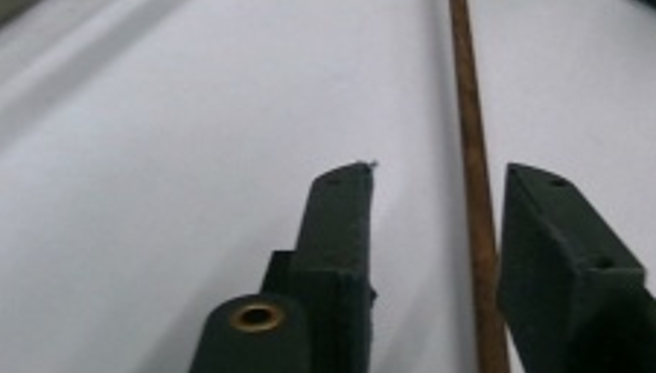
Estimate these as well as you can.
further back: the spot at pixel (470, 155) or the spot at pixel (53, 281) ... the spot at pixel (470, 155)
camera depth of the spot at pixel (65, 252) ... 142 millimeters
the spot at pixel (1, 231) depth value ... 143 millimeters
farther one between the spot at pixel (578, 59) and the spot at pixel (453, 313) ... the spot at pixel (578, 59)
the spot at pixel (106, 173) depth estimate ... 154 millimeters
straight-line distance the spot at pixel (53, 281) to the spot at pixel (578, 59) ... 165 millimeters
